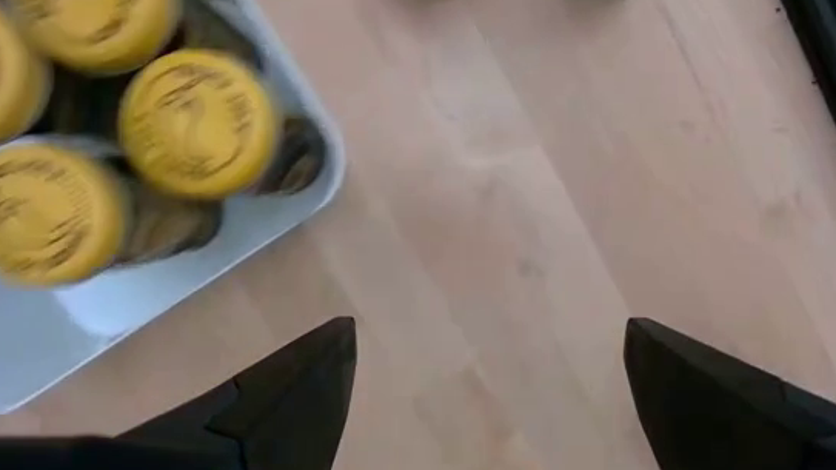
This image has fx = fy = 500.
Q: If you were aiming the camera, would you swing it right or left to put the yellow lid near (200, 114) dead centre?
A: Left.
Q: If this photo were rotated 180 degrees, would the yellow lid end up left of centre?
A: No.
